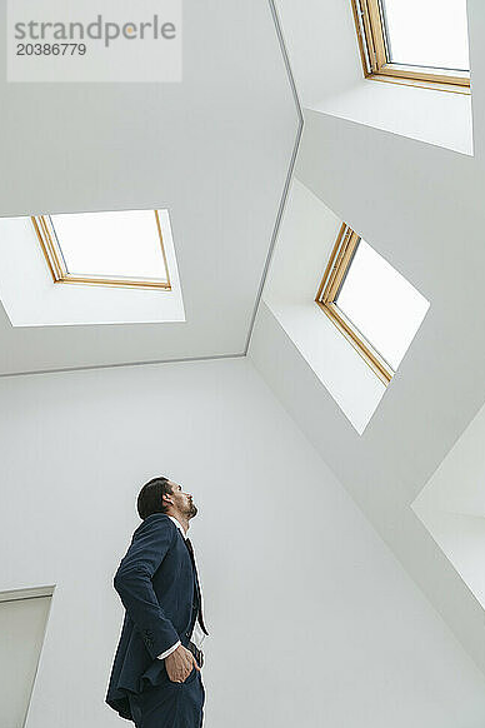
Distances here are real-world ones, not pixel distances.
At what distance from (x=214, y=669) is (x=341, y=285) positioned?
7.03ft

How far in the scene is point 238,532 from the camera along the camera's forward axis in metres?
3.83

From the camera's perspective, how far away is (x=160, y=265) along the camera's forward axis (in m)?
4.37

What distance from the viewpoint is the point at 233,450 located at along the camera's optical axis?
162 inches

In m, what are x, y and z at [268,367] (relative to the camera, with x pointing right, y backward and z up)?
(0.16, -4.22, -0.02)

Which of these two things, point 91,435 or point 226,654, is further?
point 91,435

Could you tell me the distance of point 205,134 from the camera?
9.77 feet

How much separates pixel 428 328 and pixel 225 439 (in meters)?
1.84

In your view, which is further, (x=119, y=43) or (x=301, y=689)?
(x=301, y=689)

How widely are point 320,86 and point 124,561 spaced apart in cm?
201

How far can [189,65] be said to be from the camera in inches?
107

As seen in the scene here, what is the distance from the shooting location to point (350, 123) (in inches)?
101

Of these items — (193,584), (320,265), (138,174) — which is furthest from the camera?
(320,265)

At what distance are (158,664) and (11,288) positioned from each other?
253 centimetres

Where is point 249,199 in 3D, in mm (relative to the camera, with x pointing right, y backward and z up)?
(33, -3306, 796)

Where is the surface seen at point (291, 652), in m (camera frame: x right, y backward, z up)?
(0.25, -3.46, -1.46)

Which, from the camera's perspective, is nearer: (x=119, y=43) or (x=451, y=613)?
(x=119, y=43)

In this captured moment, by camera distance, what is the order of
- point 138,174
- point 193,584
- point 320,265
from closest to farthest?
1. point 193,584
2. point 138,174
3. point 320,265

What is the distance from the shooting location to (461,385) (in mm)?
2514

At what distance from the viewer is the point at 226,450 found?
13.5 feet

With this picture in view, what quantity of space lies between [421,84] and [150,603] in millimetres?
2088

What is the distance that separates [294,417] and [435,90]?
2180mm

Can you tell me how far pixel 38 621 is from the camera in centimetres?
373
